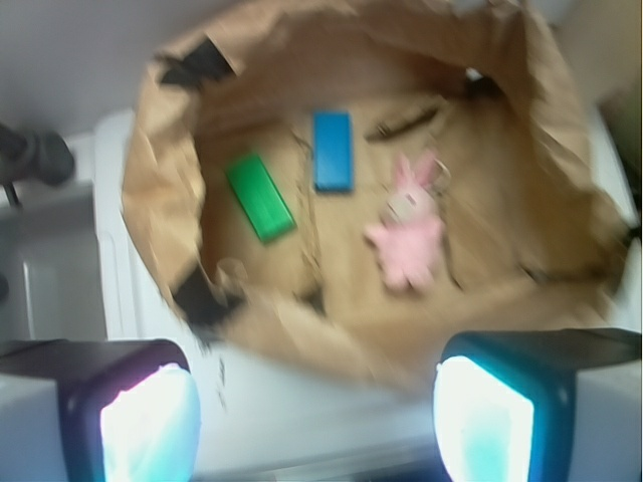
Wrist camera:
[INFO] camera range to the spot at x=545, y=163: 7.0 in
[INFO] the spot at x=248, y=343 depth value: 5.6 in
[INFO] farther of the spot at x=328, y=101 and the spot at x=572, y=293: the spot at x=328, y=101
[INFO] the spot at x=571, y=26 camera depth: 9.0 in
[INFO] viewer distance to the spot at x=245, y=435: 9.4 in
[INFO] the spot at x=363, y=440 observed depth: 9.3 in
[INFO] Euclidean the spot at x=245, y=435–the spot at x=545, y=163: 10.4 in
